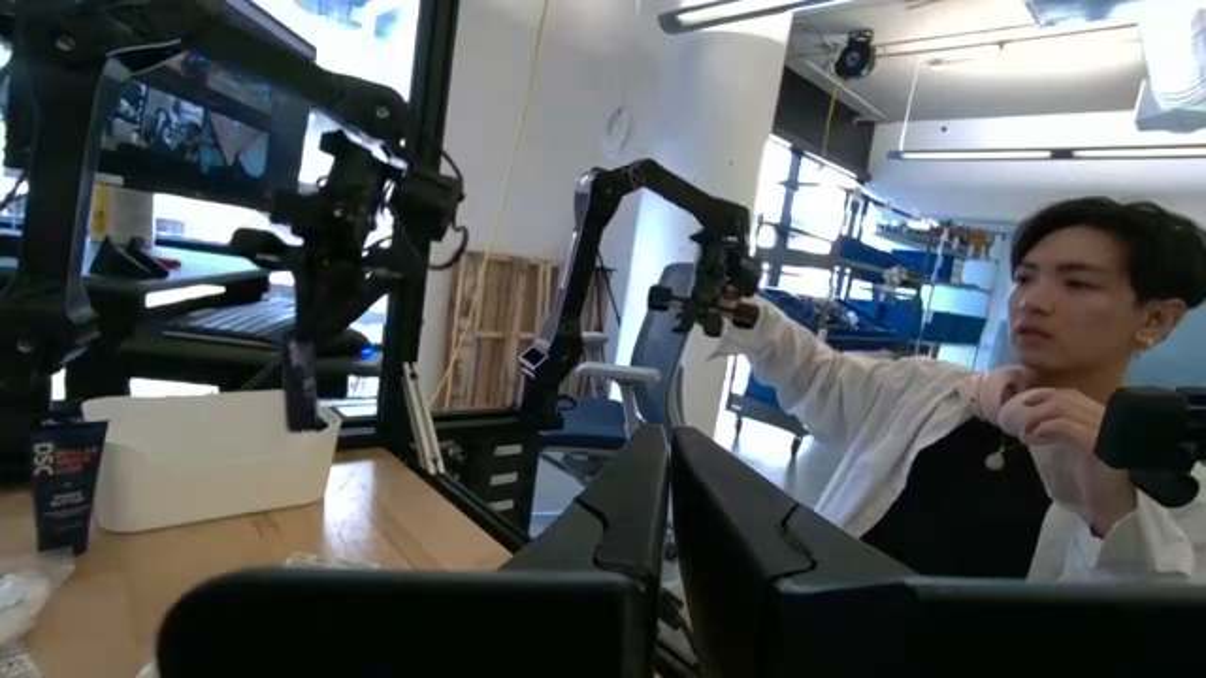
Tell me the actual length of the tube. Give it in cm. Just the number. 9.4
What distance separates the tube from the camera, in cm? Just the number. 44.6
